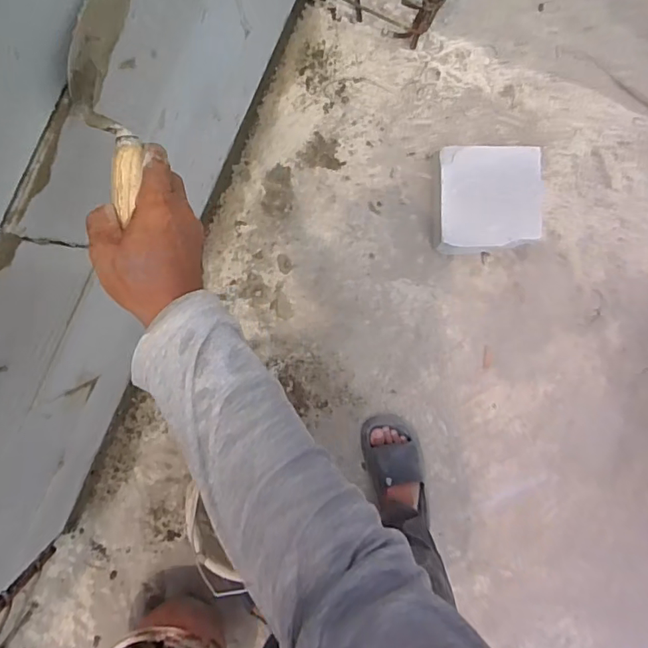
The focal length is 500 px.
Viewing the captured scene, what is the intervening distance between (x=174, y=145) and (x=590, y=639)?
4.120 ft

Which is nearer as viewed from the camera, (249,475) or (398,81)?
(249,475)

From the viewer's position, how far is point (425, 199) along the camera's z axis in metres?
1.05

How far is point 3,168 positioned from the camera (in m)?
0.36

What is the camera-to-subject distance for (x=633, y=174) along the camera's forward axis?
1.07 m

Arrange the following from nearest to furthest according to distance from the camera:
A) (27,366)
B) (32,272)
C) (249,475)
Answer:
(249,475) → (32,272) → (27,366)

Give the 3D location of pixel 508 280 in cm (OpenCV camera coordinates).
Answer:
(39.5, -9.9, 106.6)

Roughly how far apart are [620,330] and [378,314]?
522mm

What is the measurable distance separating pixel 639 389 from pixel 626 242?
0.32 m

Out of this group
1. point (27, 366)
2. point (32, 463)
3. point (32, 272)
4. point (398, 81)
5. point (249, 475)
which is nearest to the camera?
point (249, 475)

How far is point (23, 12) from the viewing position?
0.986 feet

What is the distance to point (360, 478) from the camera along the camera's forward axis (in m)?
1.09

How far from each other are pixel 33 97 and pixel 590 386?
1.12 meters

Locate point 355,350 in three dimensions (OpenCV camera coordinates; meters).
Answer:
(0.066, 0.049, 1.066)

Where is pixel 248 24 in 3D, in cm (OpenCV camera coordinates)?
(-12.2, -48.5, 74.4)

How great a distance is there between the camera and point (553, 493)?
1.09 meters

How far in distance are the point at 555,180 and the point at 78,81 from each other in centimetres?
99.6

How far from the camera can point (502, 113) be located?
1.04 meters

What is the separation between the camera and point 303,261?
1048 millimetres

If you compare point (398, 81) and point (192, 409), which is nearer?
point (192, 409)

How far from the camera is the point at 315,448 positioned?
1.122ft

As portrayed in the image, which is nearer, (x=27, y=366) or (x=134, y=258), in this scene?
(x=134, y=258)

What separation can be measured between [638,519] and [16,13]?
1.31 metres
